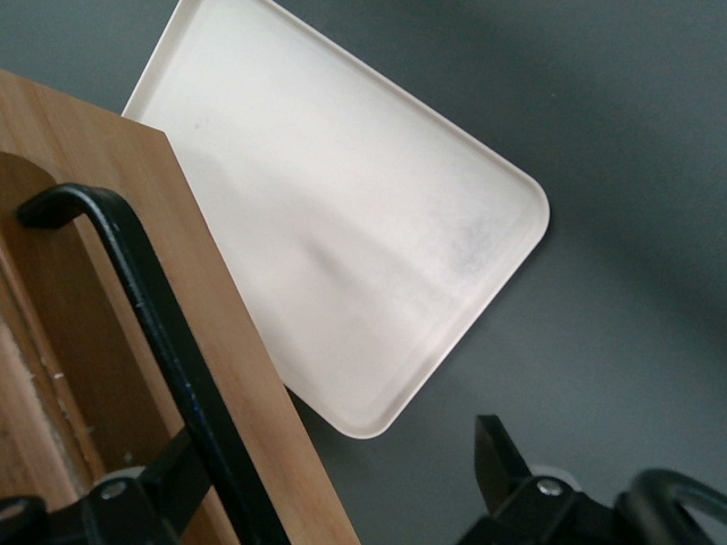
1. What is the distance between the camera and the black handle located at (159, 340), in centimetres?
12.0 centimetres
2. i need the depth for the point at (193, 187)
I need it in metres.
0.418 metres
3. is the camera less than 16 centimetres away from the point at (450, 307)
no
